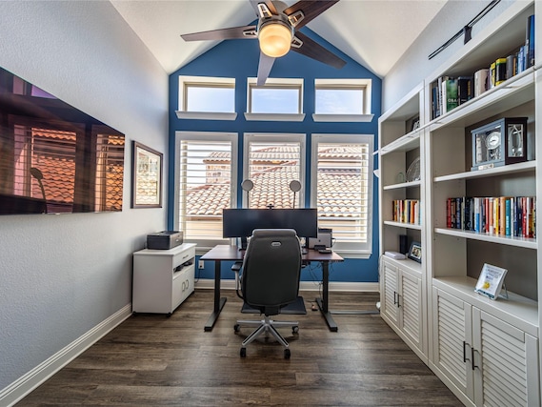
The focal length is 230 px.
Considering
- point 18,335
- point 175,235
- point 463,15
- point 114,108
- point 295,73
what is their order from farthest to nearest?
point 295,73, point 175,235, point 114,108, point 463,15, point 18,335

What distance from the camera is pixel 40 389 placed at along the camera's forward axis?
1.59 meters

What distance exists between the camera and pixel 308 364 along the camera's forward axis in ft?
6.07

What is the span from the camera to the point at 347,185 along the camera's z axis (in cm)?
338

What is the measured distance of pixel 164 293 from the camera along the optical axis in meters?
2.60

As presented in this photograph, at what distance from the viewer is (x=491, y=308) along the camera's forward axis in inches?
51.5

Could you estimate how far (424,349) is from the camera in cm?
185

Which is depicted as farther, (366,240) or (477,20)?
(366,240)

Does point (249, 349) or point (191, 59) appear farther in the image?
point (191, 59)

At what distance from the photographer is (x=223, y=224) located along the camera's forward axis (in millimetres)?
2822

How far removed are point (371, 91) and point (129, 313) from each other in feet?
14.0

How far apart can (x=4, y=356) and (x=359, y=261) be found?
3.50 meters

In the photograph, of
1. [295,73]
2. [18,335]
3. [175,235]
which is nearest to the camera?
[18,335]

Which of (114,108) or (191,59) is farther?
(191,59)

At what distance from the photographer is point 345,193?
133 inches

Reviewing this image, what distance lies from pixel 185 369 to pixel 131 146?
7.44ft

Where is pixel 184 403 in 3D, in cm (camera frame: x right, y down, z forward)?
(-55, 127, 149)

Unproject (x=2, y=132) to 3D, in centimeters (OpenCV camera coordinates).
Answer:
(-146, -38, 129)

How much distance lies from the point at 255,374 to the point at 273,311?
0.45 metres

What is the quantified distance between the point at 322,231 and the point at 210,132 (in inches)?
83.7

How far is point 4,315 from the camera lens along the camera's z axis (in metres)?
1.40

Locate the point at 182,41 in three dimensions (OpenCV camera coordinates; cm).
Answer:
(-114, -208, 302)

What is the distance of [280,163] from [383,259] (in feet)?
5.99
